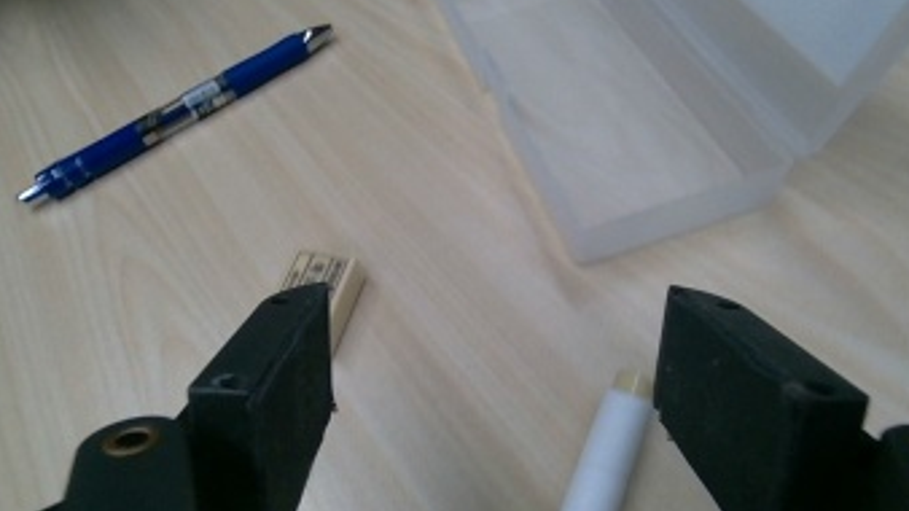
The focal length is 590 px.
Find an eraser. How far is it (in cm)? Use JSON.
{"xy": [326, 267], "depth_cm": 18.6}
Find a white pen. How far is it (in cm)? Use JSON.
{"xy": [595, 496], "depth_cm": 13.9}
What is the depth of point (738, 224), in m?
0.188
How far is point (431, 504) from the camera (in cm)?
15.4
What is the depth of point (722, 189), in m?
0.177
